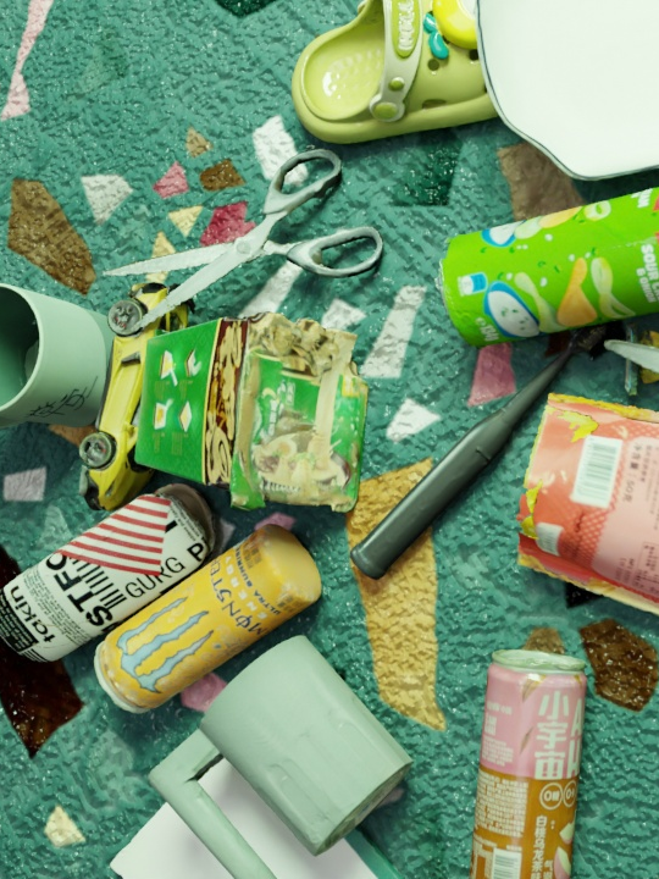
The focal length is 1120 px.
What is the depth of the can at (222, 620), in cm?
71.3
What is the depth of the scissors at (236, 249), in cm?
71.4
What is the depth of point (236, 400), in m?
0.643
